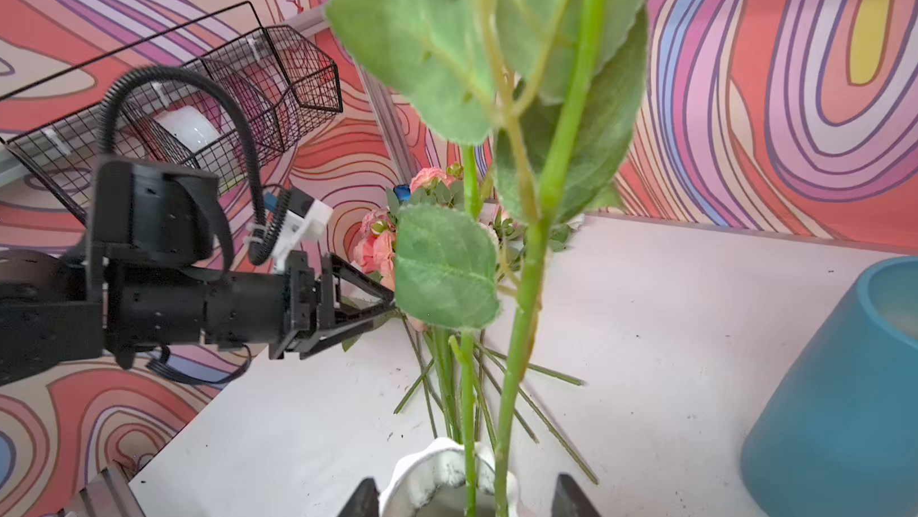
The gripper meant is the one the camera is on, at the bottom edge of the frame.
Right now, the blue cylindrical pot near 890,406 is 0.250 meters from the gripper tips.
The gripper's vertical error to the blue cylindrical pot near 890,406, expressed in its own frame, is 0.058 meters down.
